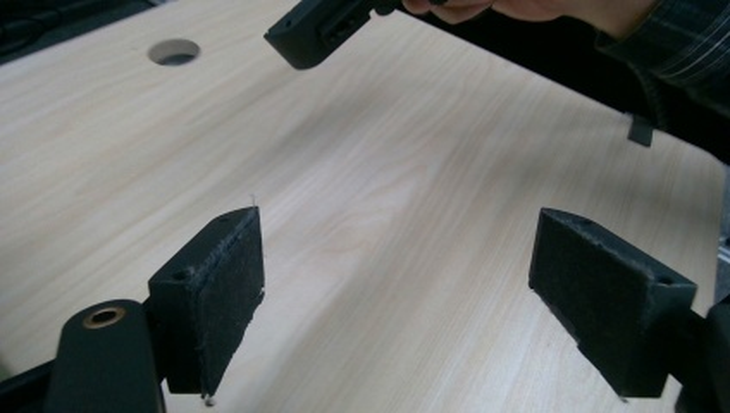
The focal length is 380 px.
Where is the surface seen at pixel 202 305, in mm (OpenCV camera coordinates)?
(-29, 18, 67)

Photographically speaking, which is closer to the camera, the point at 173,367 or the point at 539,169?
the point at 173,367

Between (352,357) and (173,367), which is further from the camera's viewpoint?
(352,357)

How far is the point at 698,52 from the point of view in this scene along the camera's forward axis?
0.242m

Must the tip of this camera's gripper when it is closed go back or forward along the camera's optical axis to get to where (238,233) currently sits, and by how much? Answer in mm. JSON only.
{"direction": "back", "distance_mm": 30}

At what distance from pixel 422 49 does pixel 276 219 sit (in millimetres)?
283

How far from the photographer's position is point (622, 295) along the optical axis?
0.071 m

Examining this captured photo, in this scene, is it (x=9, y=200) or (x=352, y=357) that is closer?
(x=352, y=357)

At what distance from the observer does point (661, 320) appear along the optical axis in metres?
0.066

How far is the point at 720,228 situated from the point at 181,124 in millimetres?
476

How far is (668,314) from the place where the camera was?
0.066m

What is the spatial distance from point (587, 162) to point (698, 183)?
4.24 inches

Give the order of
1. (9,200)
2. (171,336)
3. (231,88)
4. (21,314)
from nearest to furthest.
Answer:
(171,336) < (21,314) < (9,200) < (231,88)

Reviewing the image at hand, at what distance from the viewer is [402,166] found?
1.059ft

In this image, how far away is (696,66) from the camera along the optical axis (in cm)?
24.8

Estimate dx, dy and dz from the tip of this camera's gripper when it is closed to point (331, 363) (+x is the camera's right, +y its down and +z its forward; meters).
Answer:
(-0.030, 0.086, 0.109)

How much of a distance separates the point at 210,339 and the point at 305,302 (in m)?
0.177

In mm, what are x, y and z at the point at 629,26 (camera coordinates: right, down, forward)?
(175, -119, 245)

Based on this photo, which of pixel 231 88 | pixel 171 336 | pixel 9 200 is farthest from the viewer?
pixel 231 88

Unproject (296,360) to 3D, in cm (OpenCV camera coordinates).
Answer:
(-4.1, 9.1, 22.1)

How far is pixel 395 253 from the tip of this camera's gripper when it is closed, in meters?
0.160

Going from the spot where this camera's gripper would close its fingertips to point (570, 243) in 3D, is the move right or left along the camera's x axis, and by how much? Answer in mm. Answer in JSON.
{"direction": "right", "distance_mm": 37}

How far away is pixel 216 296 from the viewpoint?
0.072 meters

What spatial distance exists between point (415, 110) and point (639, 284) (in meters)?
0.320

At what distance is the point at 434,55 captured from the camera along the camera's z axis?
430 mm

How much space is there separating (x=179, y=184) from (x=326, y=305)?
147mm

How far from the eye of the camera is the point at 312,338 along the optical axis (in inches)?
9.05
